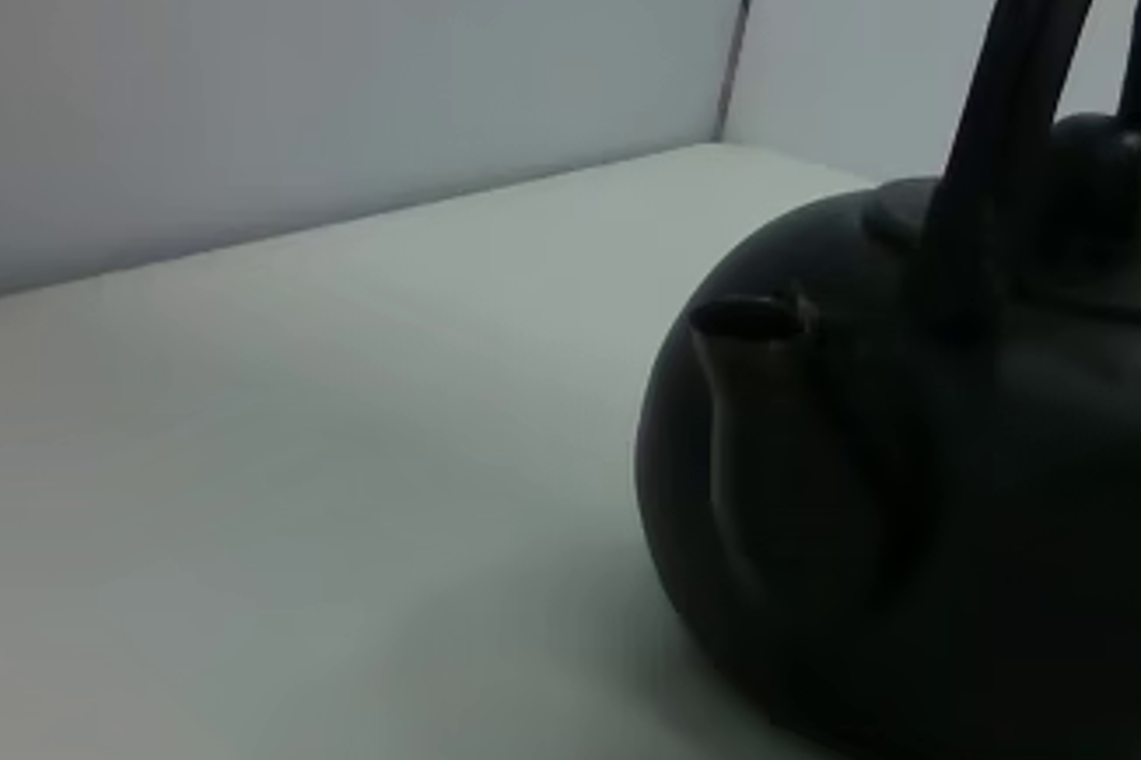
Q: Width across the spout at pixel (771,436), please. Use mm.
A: 20 millimetres
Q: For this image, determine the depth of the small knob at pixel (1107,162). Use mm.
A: 351 millimetres
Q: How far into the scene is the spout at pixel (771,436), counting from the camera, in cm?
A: 30.3 centimetres
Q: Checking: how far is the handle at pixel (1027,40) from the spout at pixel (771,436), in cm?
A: 7.3 centimetres
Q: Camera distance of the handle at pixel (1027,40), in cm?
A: 31.8 centimetres
